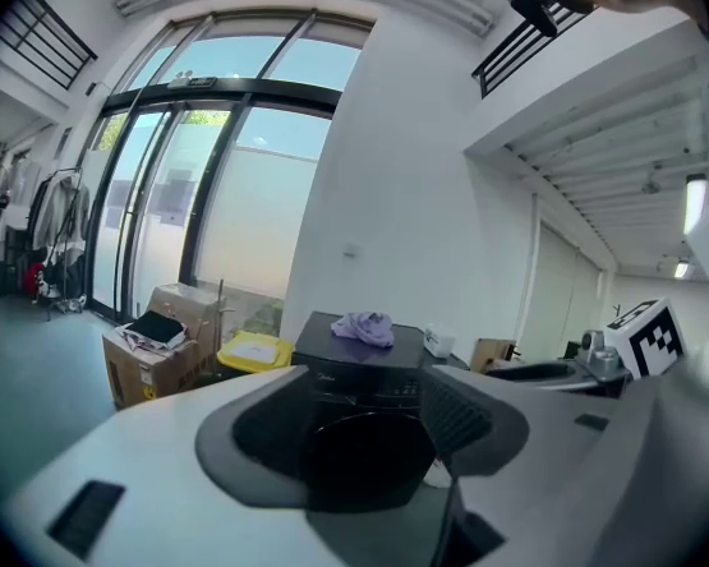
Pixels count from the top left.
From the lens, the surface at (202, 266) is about 140 cm away.
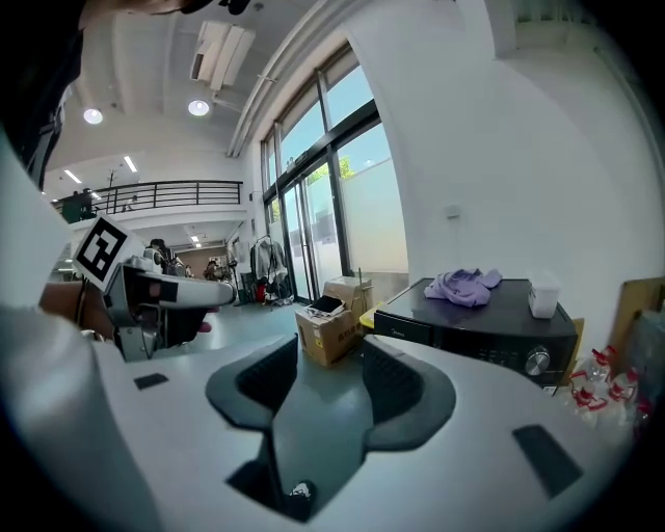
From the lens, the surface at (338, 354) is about 128 cm away.
